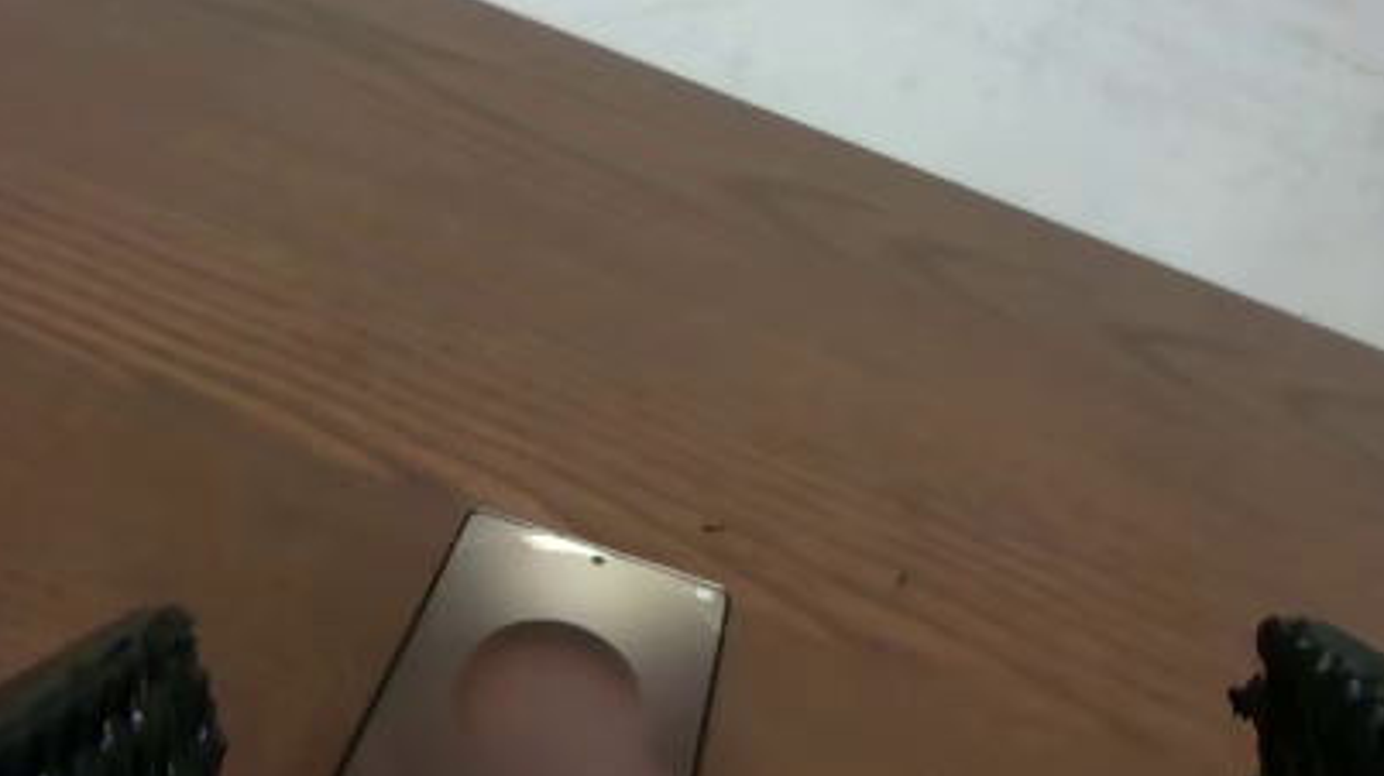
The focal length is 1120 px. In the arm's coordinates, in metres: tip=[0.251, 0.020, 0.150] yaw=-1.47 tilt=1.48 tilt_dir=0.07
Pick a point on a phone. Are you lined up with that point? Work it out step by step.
Phone: pixel (520, 767)
Where the gripper would land, going straight down: below the picture
Error right in the picture ≈ 0.000 m
Error up in the picture ≈ 0.097 m
Picture right, in the arm's axes = (cos(yaw), sin(yaw)) = (cos(-1.47), sin(-1.47)) = (0.101, -0.995)
Picture up, in the arm's axes = (-sin(yaw), cos(yaw)) = (0.995, 0.101)
Move = error right · picture right + error up · picture up = 0.000 · (0.101, -0.995) + 0.097 · (0.995, 0.101) = (0.097, 0.010) m
Goal = tip + move = (0.251, 0.020) + (0.097, 0.010) = (0.348, 0.030) m
Distance to move = √(0.097² + 0.010²) = 0.098 m
Lined up (within 0.02 m)? 0.098 ≥ 0.02, so no
